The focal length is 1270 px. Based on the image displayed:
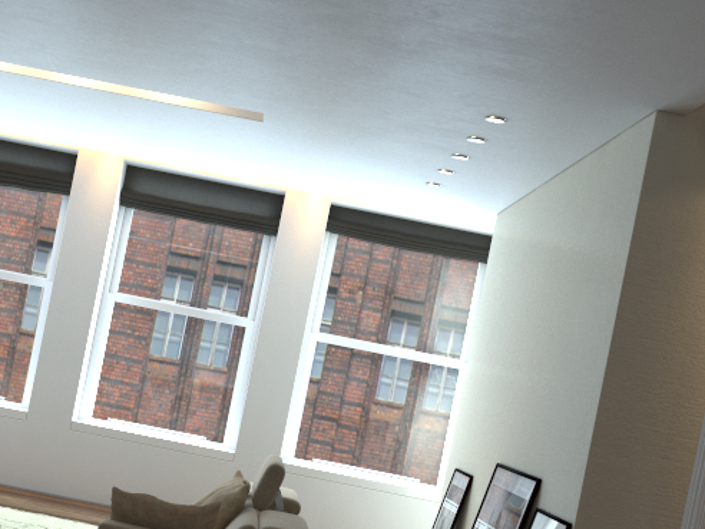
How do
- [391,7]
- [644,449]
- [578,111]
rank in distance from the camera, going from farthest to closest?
[578,111] > [644,449] > [391,7]

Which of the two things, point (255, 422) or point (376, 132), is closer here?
point (376, 132)

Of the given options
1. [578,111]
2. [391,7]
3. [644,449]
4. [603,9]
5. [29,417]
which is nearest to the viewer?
[603,9]

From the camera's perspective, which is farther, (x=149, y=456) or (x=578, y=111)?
(x=149, y=456)

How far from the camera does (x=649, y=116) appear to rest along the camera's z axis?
6.37m

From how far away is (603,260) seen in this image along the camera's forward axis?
6.63 m

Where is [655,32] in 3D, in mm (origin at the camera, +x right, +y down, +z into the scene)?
(1165, -890, 5135)

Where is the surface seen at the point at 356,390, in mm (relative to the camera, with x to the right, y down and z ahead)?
(32, 1130, 11374)

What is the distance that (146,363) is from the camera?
11255mm

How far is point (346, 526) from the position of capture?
10.9 metres

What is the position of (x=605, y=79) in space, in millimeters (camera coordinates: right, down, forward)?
(1126, -821, 5912)

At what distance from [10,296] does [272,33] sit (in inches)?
232

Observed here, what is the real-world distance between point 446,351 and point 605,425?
539cm

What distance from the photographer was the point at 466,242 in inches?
453

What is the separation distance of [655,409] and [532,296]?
2142 millimetres

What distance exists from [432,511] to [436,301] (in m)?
1.88

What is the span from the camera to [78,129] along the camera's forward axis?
32.6 ft

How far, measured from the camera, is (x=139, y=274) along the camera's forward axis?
11.4 metres

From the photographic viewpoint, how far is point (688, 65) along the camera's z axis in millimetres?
5482

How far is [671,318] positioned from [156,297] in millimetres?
6101

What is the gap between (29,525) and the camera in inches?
345

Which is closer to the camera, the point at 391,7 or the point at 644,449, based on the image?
the point at 391,7

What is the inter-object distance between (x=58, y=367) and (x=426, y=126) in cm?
476
